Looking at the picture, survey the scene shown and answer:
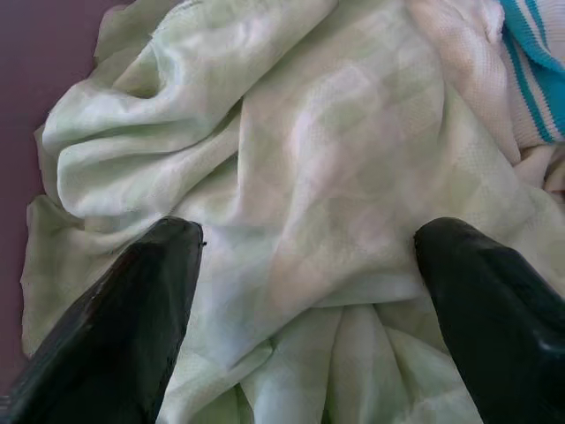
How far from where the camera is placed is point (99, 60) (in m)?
0.196

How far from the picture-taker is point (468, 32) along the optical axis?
0.125 metres

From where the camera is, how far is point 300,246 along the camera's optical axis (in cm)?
9.6

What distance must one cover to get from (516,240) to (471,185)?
26 mm

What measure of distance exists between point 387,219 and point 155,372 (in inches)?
2.72

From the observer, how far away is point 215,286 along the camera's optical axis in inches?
4.25

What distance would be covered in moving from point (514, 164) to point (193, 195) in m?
0.110

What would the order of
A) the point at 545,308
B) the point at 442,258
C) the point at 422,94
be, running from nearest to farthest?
the point at 545,308
the point at 442,258
the point at 422,94

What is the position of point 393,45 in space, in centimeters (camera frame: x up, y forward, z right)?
(5.3, 11.6, 3.6)

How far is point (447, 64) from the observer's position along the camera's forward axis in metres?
0.119

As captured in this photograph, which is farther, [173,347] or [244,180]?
[244,180]

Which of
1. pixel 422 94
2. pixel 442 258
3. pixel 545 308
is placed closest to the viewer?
pixel 545 308

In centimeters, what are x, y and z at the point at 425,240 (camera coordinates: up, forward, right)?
(-0.9, 9.7, 3.9)

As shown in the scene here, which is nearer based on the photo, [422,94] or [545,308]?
[545,308]

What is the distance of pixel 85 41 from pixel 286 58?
13.7 cm

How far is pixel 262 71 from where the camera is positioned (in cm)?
11.3

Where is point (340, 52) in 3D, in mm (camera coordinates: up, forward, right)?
(51, 115, 19)

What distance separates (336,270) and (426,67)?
0.072 m

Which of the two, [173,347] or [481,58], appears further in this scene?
[481,58]

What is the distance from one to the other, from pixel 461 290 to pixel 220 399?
0.079m

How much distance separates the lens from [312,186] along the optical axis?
0.322 ft

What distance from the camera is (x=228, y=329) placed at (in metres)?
0.103

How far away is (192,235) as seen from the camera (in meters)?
0.095
